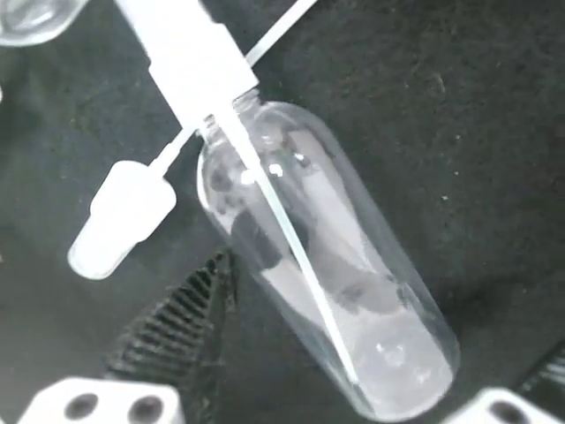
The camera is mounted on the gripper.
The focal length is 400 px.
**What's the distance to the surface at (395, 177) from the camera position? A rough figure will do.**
13 centimetres

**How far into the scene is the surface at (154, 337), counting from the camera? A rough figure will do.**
9 centimetres

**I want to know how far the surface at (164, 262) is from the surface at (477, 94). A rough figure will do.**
12 centimetres

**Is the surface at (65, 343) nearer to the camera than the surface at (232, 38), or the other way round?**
the surface at (232, 38)

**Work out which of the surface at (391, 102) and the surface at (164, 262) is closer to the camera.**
the surface at (391, 102)

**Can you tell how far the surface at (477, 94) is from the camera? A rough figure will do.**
12 centimetres

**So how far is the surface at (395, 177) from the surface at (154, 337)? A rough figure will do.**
9 centimetres

